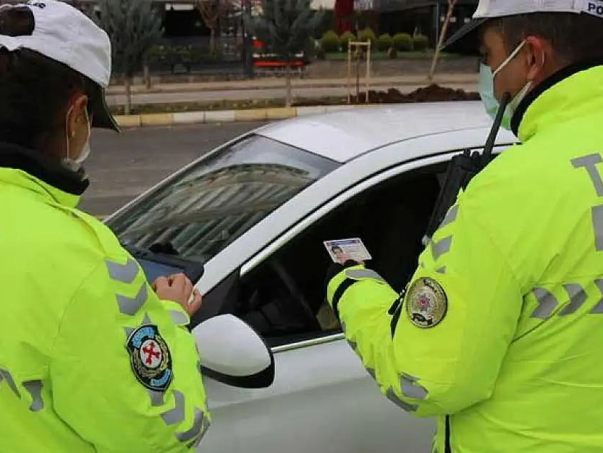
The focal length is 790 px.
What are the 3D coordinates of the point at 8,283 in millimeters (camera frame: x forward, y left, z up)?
(1254, 471, -92)

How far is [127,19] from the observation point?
16.4 metres

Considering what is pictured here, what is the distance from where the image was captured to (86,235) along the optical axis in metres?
1.31

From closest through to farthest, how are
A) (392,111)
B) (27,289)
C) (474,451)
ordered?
(27,289) < (474,451) < (392,111)

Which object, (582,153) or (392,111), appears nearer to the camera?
(582,153)

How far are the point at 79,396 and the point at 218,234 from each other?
1.13 meters

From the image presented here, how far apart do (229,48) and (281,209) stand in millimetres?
22275

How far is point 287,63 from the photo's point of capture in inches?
699

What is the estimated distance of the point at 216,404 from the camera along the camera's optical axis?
2009mm

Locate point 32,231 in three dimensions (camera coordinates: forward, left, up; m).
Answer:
(1.27, 0.44, -0.01)

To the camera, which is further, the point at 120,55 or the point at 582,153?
the point at 120,55

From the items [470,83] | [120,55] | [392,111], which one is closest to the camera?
[392,111]

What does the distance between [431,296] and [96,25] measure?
797 millimetres

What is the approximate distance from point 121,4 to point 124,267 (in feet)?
53.5

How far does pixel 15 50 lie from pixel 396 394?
93cm

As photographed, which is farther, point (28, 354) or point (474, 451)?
point (474, 451)

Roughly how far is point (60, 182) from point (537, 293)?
85 centimetres

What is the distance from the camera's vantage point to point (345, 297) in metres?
1.70

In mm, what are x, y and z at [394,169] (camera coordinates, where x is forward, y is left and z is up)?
(2309, -272, 166)

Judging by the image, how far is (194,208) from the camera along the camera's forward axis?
2710mm

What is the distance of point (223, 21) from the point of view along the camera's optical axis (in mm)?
24670

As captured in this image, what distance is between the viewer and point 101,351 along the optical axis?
1.28m

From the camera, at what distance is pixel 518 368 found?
4.67ft
